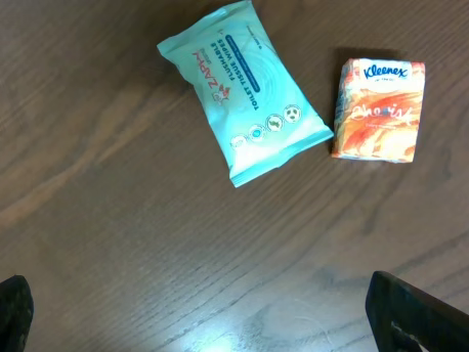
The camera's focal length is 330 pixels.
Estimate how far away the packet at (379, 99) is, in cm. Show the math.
True size ≈ 7.1 cm
Edge pixels: (375, 158), (383, 60)
Size in pixels = √((383 − 375)² + (158 − 60)²) = 98 px
Distance from the camera = focal length × true size ÷ size in pixels = 330 × 7.1 ÷ 98 = 23.9 cm
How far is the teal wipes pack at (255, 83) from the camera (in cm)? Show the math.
True size ≈ 6.7 cm
Edge pixels: (206, 112), (284, 67)
Size in pixels = √((284 − 206)² + (112 − 67)²) = 90 px
Distance from the camera = focal length × true size ÷ size in pixels = 330 × 6.7 ÷ 90 = 24.6 cm
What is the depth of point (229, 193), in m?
0.278
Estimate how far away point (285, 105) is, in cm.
25.2
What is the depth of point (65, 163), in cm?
29.3
